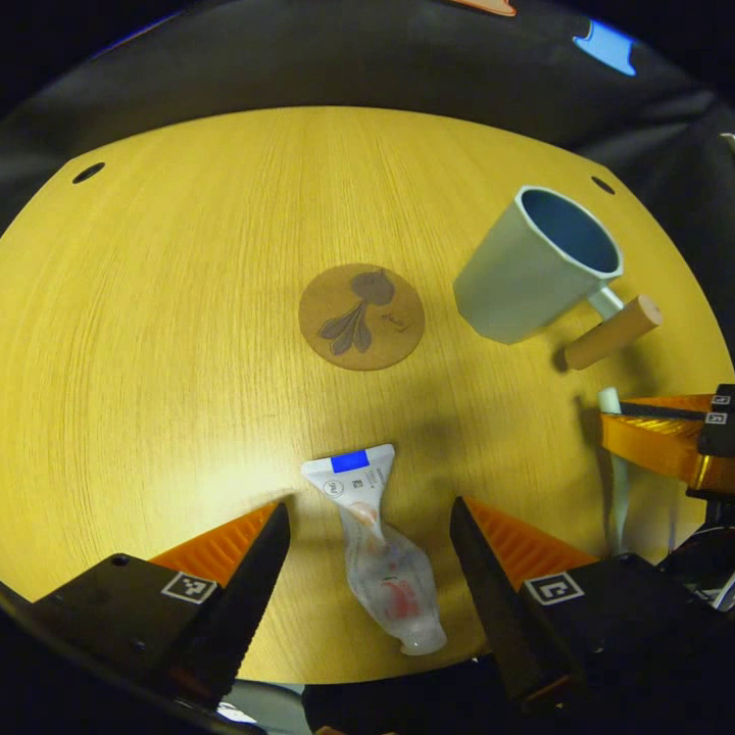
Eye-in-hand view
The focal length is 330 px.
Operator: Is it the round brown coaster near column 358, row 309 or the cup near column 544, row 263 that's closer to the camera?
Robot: The cup is the nearer one.
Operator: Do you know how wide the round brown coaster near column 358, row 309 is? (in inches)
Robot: Around 3.3 in, I'd say.
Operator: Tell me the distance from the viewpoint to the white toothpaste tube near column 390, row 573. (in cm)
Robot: Approximately 13.8 cm.
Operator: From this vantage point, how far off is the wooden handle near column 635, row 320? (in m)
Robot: 0.128 m or so.
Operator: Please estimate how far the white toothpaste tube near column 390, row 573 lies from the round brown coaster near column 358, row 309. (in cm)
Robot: ~18.4 cm
